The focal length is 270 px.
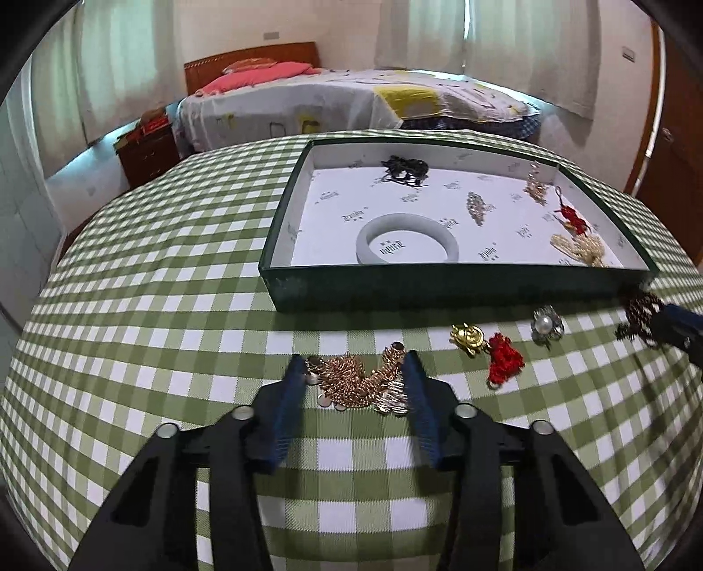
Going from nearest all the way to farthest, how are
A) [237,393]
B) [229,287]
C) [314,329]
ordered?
[237,393] < [314,329] < [229,287]

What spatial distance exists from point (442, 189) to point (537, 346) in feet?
0.589

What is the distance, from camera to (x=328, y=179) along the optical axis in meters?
0.260

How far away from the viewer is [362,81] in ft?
1.989

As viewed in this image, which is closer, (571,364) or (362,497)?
(362,497)

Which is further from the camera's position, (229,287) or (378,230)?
(378,230)

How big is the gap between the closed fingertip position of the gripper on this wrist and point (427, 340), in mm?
40

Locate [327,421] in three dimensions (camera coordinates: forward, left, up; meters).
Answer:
(0.110, 0.013, -0.057)

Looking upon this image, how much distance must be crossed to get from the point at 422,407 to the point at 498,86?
1.929 metres

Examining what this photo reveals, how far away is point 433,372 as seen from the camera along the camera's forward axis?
4.91 inches

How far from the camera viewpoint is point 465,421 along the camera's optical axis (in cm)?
7.0

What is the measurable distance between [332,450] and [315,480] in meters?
0.016

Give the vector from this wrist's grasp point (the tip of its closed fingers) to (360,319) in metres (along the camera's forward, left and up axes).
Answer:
(0.017, -0.003, 0.021)

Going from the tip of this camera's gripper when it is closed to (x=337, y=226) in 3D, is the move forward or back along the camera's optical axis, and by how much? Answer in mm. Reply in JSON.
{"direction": "forward", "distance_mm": 72}

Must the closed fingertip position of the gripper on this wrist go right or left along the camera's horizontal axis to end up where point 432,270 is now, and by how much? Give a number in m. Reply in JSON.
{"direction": "right", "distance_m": 0.037}

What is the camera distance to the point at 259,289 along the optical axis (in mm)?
164

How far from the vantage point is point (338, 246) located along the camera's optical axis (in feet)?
0.611

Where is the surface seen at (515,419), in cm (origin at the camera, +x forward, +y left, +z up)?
(10.4, -7.8, -6.1)

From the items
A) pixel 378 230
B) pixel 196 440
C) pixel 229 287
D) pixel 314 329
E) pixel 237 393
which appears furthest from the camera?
pixel 378 230

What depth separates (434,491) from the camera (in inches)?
3.42

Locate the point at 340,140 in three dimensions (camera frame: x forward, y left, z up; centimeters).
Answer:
(26.2, 1.6, 16.8)

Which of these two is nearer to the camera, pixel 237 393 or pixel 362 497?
pixel 362 497

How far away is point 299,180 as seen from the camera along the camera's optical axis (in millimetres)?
215

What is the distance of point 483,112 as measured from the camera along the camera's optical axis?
2.394 ft

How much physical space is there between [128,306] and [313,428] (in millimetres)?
173

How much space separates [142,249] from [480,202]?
33.0 cm
